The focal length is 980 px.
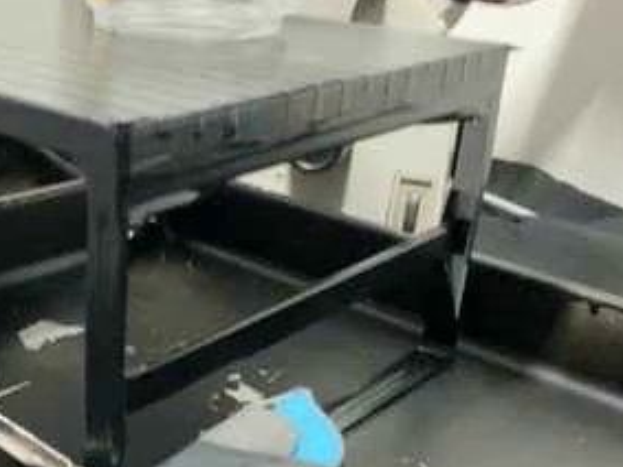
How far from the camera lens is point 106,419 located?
0.979 feet

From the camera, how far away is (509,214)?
738mm

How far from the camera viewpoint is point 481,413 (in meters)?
0.452

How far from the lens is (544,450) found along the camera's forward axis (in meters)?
0.428

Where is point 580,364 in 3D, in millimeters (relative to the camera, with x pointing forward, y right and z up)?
(484, 123, -62)

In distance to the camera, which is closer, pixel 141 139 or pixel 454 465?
pixel 141 139

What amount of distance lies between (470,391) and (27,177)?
0.400m

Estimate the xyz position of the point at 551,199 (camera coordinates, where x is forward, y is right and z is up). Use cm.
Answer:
(77.3, 17.4, 2.3)

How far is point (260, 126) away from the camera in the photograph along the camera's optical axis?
0.312 metres

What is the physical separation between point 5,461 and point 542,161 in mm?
577

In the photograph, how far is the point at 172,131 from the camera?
27.7 cm

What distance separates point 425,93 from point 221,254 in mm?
238

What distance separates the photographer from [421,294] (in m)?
0.520

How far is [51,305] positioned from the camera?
518 millimetres

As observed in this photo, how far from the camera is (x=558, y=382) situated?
48.6cm

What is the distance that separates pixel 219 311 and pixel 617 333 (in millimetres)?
194

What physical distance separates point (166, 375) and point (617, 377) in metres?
0.245

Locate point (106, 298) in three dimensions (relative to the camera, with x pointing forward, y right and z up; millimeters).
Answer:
(284, -60, -19)

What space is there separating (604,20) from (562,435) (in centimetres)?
41.5

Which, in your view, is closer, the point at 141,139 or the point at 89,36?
the point at 141,139
